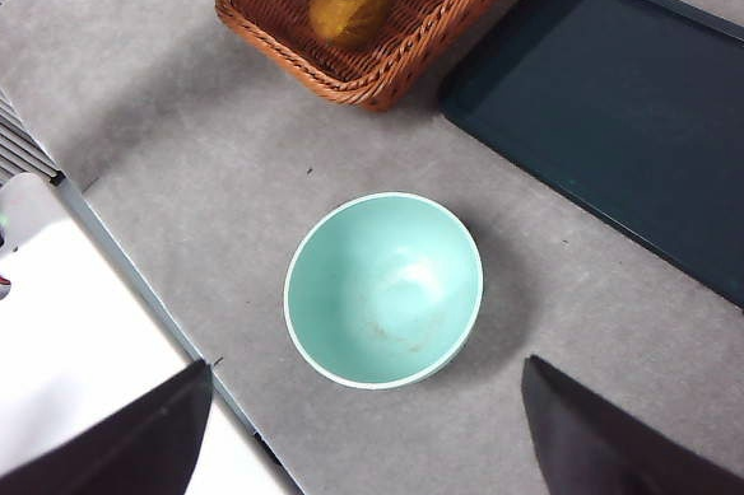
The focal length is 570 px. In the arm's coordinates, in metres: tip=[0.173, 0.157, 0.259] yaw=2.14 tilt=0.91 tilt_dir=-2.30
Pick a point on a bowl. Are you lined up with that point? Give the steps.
Bowl: pixel (382, 290)
Going straight down, the gripper lands at: (501, 484)
Gap right in the image: about -0.064 m
Gap up in the image: about 0.119 m
Image right, in the arm's axes = (cos(yaw), sin(yaw)) = (cos(2.14), sin(2.14)) = (-0.539, 0.842)
Image up, in the arm's axes = (-sin(yaw), cos(yaw)) = (-0.842, -0.539)
Move = gap right * image right + gap up * image up = -0.064 * (-0.539, 0.842) + 0.119 * (-0.842, -0.539) = (-0.066, -0.118) m
New position = tip + move = (0.173, 0.157) + (-0.066, -0.118) = (0.107, 0.039) m
Distance to move = sqrt((-0.066)^2 + (-0.118)^2) = 0.135 m
Lined up (within 0.02 m)? 0.135 >= 0.02, so no
